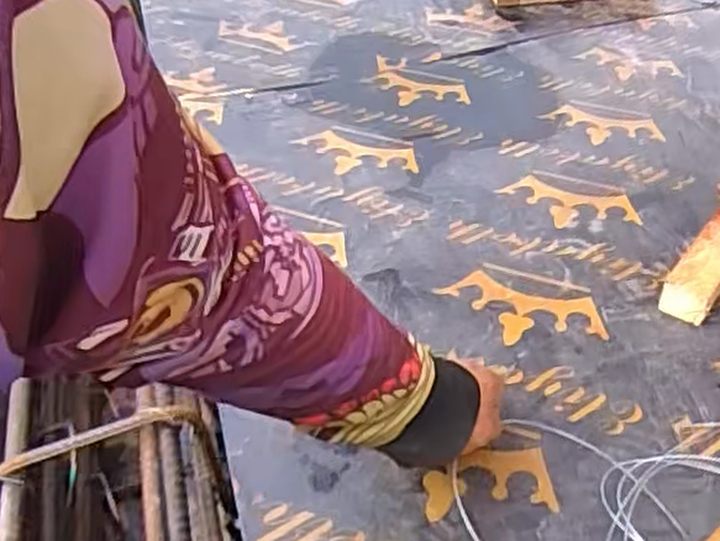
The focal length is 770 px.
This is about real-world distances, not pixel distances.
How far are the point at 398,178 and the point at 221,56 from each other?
1.416 feet

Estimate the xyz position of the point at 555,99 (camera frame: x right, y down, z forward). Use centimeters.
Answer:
(26.9, -23.6, 101.8)

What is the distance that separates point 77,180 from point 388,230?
2.206ft

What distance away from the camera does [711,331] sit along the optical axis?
2.285ft

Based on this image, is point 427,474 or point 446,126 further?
point 446,126

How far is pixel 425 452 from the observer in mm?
570

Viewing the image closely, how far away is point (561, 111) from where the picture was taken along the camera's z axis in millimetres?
989

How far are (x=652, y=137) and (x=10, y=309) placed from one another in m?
0.907

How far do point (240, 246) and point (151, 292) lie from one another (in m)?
0.070

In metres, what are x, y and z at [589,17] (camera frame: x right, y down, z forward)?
(0.376, -0.416, 1.185)

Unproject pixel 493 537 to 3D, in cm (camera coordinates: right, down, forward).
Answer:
(10.1, 19.0, 58.6)

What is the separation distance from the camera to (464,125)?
99.8 cm

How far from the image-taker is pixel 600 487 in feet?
1.976

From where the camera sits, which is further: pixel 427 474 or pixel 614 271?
pixel 614 271

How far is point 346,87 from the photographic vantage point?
3.616ft

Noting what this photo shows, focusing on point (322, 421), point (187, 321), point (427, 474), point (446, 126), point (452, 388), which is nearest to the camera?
point (187, 321)

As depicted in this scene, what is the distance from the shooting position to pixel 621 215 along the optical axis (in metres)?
0.832

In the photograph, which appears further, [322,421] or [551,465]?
[551,465]

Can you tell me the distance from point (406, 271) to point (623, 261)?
0.225m

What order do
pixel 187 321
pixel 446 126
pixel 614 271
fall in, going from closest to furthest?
pixel 187 321 → pixel 614 271 → pixel 446 126

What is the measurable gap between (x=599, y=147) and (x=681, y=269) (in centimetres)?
27.6

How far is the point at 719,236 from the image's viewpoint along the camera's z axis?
2.397 feet

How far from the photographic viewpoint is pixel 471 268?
799mm
